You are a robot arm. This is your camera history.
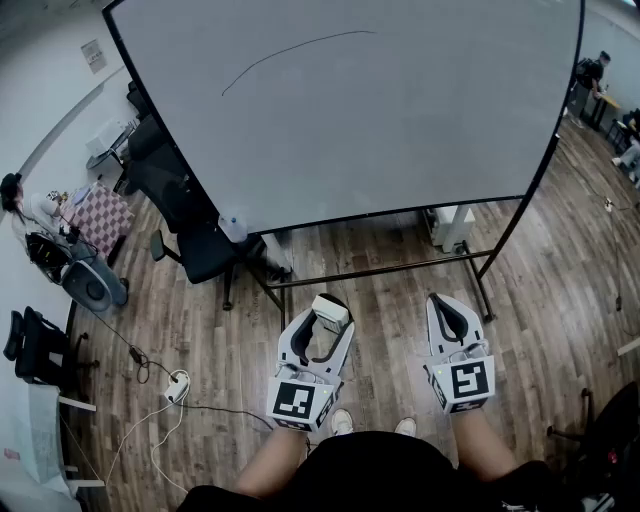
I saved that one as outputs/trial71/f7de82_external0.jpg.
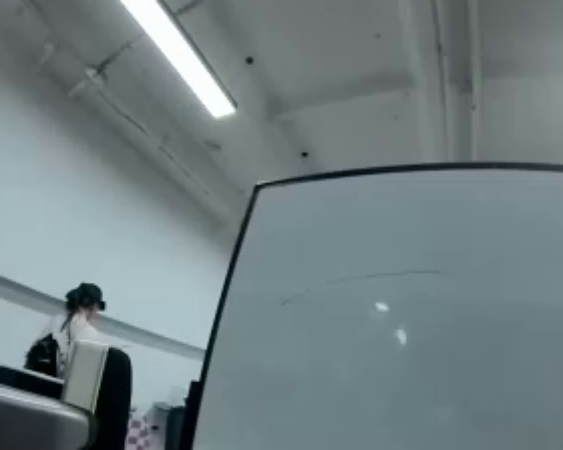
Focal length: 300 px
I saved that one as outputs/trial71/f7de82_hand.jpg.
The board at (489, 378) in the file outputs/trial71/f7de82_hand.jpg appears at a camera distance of 38.6 cm.
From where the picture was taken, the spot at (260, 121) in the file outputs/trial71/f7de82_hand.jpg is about 296.3 cm away.
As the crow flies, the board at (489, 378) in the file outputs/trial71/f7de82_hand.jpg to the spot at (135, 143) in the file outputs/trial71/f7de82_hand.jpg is 336.3 cm.
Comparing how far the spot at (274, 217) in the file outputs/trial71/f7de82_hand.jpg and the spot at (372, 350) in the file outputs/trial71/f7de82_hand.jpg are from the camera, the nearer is the spot at (372, 350) in the file outputs/trial71/f7de82_hand.jpg.
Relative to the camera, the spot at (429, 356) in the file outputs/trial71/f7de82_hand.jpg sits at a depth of 46.3 cm.
